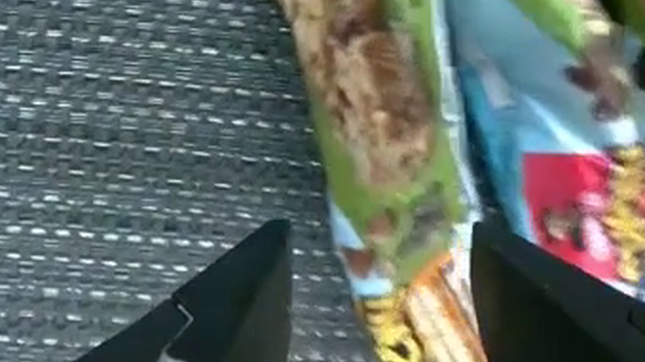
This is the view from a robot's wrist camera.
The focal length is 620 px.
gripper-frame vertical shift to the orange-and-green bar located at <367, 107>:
Up 2.4 centimeters.
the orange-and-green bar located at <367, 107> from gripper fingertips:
2.5 centimeters.
